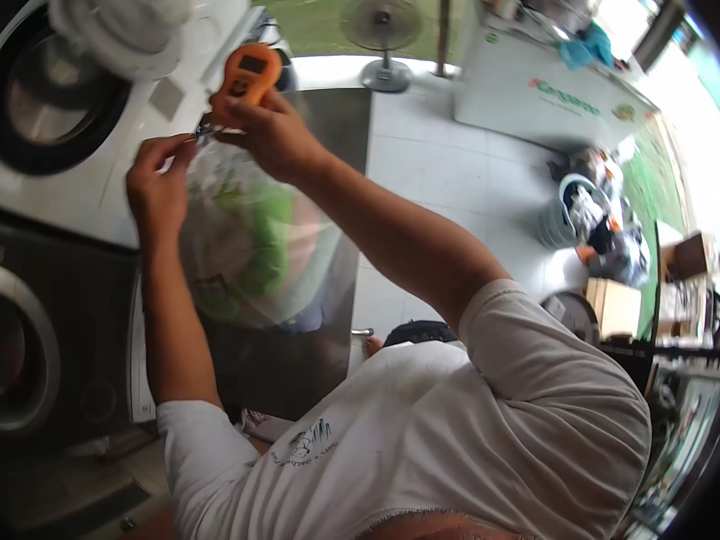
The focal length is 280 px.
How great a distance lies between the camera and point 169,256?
24.2 cm

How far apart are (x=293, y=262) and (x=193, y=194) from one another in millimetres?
202

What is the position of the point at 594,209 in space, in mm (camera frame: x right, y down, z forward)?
(1160, -271, 964)

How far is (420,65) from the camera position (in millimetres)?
1571

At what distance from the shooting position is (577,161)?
3.920ft

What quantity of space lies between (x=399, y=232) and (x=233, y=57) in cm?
27.6

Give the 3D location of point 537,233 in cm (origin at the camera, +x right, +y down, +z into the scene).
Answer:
(102.8, -19.7, 134.8)

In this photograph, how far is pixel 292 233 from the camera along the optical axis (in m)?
0.398

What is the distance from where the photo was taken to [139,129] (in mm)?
488

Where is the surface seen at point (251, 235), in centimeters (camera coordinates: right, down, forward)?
(-14.8, -4.6, 35.8)

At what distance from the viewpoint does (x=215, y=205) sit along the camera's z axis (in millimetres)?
358

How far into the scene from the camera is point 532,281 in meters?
1.390

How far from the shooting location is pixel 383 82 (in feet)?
5.170

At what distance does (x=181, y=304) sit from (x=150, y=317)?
4.2 centimetres

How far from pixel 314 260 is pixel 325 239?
42 mm

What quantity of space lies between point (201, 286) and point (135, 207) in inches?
7.59

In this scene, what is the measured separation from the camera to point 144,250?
226mm
